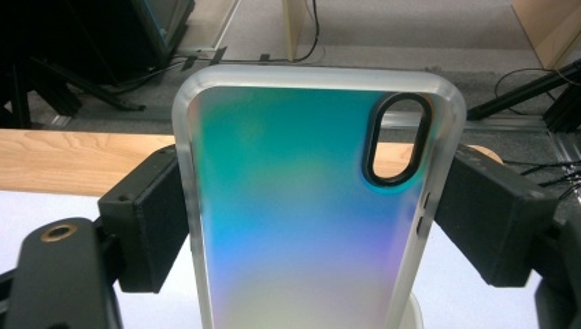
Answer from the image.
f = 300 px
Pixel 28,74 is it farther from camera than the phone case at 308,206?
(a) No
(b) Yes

(b) Yes

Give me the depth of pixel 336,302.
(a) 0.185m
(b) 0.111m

(b) 0.111m

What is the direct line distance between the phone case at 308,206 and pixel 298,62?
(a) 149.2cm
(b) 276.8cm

(a) 149.2cm

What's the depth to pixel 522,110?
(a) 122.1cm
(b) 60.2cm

(a) 122.1cm

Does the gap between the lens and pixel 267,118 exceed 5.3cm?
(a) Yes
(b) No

(a) Yes

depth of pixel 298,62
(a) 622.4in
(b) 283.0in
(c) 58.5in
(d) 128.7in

(c) 58.5in

